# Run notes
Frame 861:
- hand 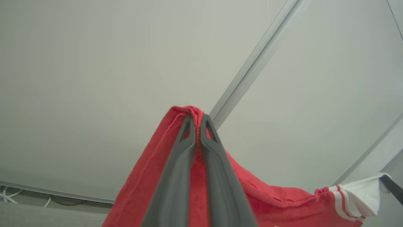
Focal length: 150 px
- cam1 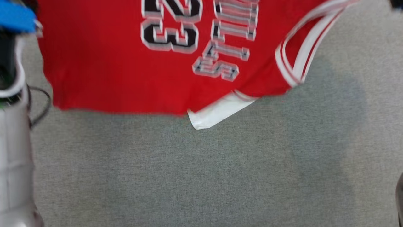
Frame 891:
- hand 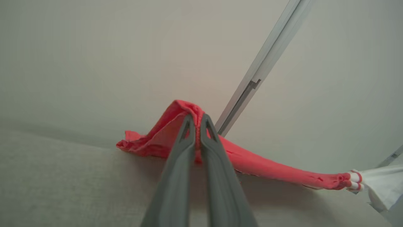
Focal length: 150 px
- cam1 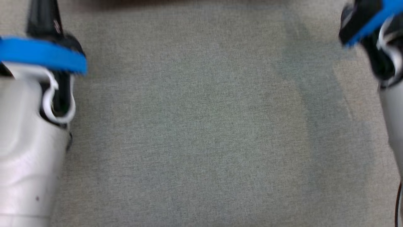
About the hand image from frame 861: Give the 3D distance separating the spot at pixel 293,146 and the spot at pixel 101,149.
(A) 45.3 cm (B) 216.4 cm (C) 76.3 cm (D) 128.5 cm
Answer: (C) 76.3 cm
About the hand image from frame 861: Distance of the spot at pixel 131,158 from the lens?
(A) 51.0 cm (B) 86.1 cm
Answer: (A) 51.0 cm
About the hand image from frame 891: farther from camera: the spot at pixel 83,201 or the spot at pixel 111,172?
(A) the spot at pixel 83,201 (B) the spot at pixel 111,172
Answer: (B) the spot at pixel 111,172
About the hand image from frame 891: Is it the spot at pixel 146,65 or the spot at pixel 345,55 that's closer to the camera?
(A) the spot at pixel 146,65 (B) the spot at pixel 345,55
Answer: (A) the spot at pixel 146,65
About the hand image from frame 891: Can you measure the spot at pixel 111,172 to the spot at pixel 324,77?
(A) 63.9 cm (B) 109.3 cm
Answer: (A) 63.9 cm
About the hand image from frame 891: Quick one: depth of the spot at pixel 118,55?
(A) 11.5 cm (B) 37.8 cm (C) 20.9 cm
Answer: (B) 37.8 cm
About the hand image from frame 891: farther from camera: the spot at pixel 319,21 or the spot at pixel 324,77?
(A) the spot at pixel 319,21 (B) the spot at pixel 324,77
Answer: (B) the spot at pixel 324,77
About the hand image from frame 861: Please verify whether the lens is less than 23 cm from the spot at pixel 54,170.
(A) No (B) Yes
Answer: (A) No
